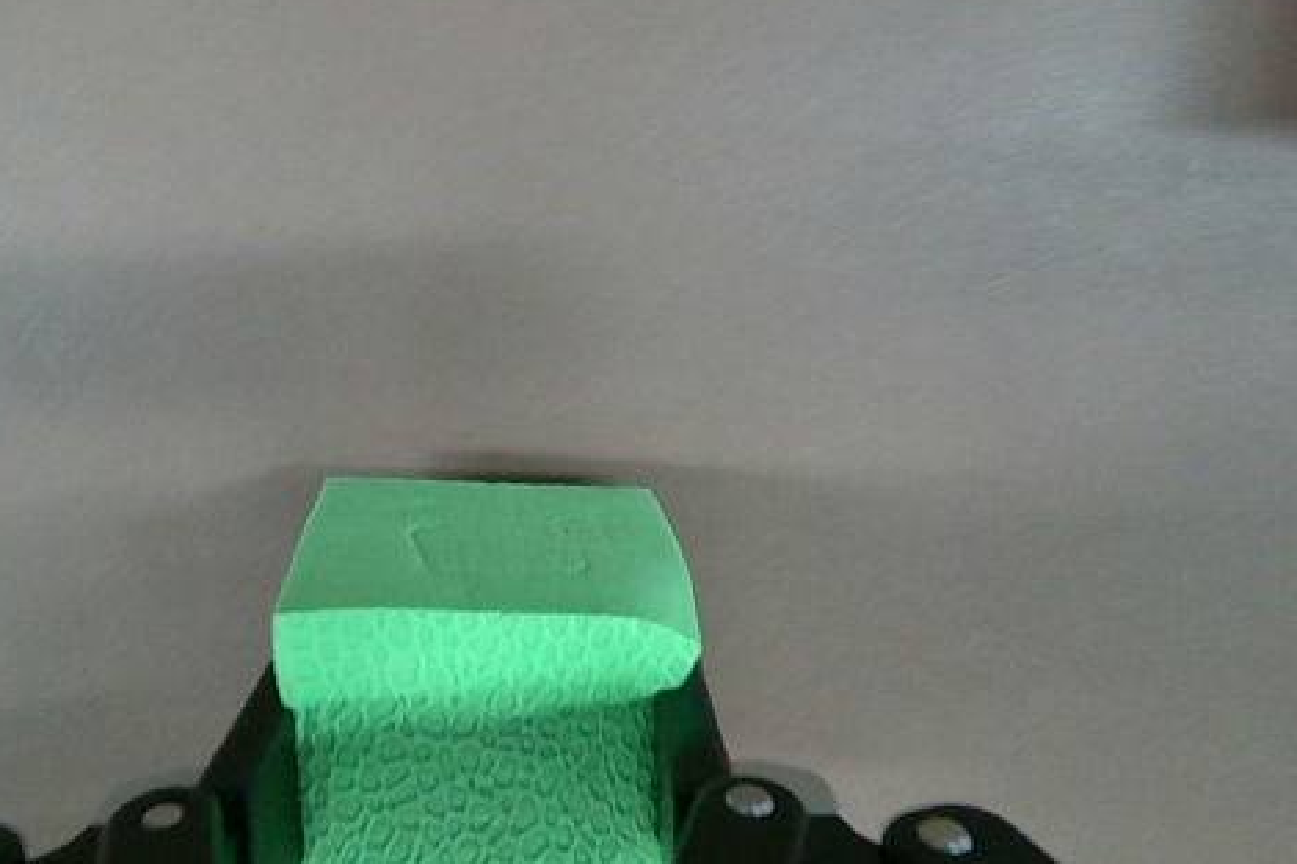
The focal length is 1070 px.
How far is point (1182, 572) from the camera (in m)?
0.22
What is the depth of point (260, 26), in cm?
21.8
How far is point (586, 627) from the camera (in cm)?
13.8
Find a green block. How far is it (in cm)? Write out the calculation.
Position in the image: (481, 639)
Edge pixels: (299, 727), (650, 736)
Apparent size = √((650 − 299)² + (736 − 727)²) = 351 px
Physical size ≈ 4.6 cm
Depth = focal length × physical size ÷ apparent size = 1070 × 4.6 ÷ 351 = 14.0 cm
